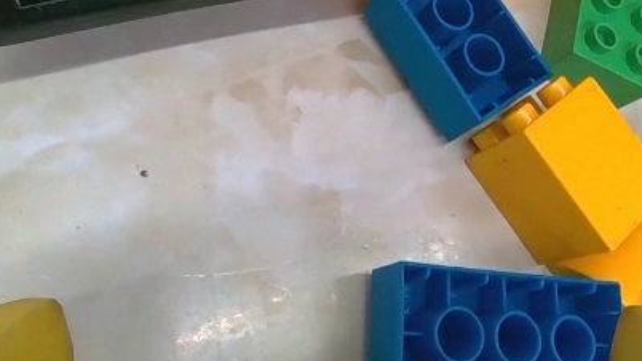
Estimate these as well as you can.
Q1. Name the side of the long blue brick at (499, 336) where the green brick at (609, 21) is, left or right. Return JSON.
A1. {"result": "right"}

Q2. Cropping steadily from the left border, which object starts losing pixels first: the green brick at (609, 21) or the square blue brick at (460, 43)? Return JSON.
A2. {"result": "the square blue brick"}

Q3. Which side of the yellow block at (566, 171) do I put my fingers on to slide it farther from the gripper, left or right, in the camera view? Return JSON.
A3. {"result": "left"}

